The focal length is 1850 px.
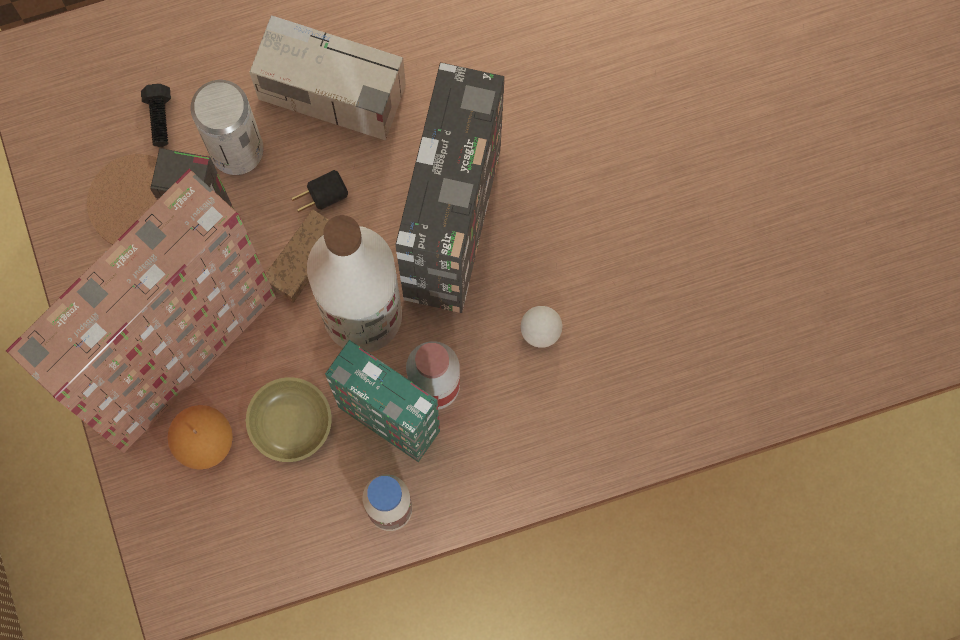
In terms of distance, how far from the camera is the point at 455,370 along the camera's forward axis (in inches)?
65.96

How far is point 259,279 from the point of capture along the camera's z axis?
168.8 cm

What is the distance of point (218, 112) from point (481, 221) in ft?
0.881

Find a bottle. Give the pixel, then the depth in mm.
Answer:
(355, 284), 1564 mm

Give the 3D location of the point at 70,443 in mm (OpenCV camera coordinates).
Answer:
(-579, 175, 2621)

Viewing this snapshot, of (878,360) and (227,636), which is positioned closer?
(878,360)

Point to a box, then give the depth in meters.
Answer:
(295, 258), 1.770 meters

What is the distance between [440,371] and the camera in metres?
1.643

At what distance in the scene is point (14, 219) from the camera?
2691 mm

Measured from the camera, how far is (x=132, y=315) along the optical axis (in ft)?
4.834

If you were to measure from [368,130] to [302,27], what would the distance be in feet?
0.393

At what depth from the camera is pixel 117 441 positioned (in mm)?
1702

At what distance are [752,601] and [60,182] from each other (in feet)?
4.011

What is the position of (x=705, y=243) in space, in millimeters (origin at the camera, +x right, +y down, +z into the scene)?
(219, -74, 1800)

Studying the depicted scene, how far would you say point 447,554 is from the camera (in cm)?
174.5

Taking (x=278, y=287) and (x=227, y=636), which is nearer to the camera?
(x=278, y=287)

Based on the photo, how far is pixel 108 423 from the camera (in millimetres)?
1634

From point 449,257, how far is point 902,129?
524mm

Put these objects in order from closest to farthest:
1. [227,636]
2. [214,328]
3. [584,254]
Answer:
[214,328] < [584,254] < [227,636]
